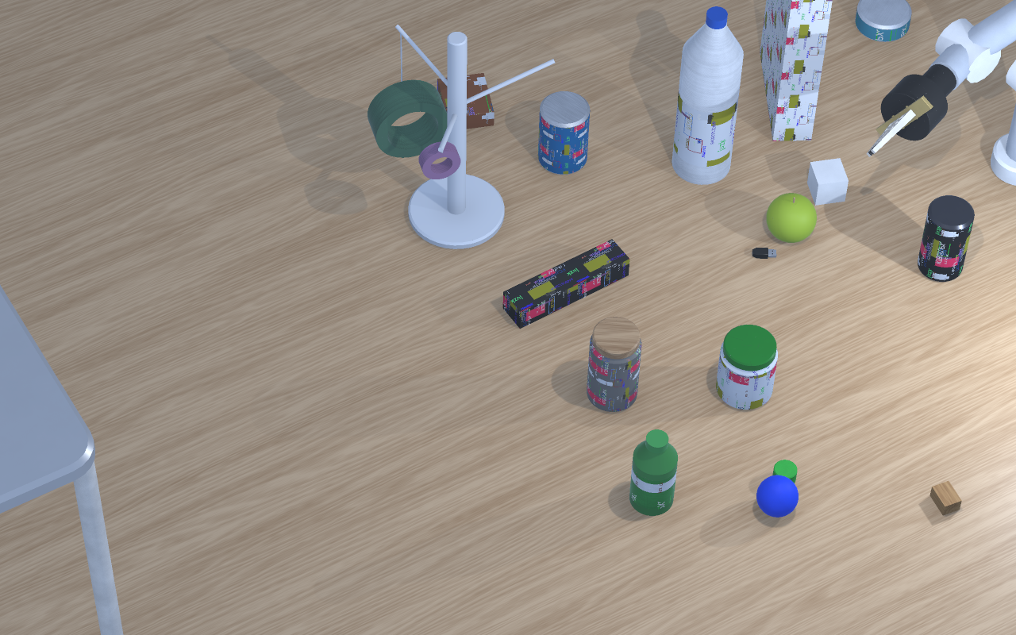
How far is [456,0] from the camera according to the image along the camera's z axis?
4320 mm

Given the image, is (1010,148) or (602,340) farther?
(1010,148)

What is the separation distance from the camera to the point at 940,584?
363.4 cm

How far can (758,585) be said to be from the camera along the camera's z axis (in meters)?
3.629

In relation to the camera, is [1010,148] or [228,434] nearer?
[228,434]

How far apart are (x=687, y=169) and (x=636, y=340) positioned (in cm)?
43.7

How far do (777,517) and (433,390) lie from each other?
0.515 meters

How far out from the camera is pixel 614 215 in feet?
13.250

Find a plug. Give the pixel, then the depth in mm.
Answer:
(763, 252), 3985 mm

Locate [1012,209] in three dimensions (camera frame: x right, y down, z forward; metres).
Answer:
(0.748, -0.159, 4.059)

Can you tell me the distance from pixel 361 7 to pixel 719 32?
688 mm

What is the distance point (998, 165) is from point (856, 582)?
2.549ft

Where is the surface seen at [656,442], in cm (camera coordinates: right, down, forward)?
(19.5, 16.5, 360.7)

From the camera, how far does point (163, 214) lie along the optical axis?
4.024 m

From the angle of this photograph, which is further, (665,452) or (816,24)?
(816,24)

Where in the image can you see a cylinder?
[786,469]

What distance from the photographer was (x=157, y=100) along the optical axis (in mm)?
4171

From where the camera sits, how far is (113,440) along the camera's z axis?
376.1cm

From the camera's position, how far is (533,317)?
3897 millimetres
